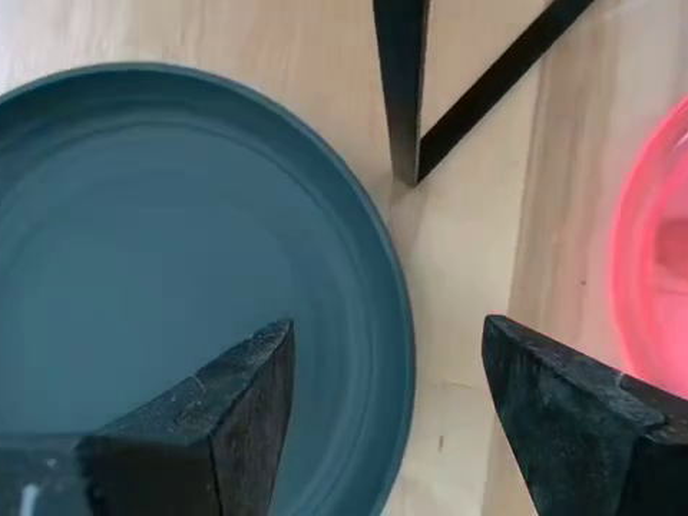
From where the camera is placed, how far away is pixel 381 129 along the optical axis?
176 millimetres

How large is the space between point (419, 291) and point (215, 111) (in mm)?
99

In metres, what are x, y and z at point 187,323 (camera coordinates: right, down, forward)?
(-0.058, 0.024, 0.172)

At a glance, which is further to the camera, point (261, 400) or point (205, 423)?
point (261, 400)

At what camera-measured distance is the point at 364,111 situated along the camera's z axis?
17.7 centimetres

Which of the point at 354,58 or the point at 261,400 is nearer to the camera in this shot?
the point at 261,400

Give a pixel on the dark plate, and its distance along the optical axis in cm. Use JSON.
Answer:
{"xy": [131, 258], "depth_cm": 17.6}

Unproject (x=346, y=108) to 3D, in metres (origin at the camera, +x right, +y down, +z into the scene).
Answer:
(0.001, -0.057, 0.178)

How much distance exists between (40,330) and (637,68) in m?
0.244

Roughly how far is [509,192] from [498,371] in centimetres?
9.2

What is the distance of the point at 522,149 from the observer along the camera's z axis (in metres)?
0.171

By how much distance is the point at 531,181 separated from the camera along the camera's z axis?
170 millimetres

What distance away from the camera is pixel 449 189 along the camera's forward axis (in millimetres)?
172

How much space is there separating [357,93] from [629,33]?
0.103 metres

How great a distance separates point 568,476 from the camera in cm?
7.2

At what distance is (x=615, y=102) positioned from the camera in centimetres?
16.8

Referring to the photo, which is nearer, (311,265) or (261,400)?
(261,400)

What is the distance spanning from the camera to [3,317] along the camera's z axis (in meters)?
0.177
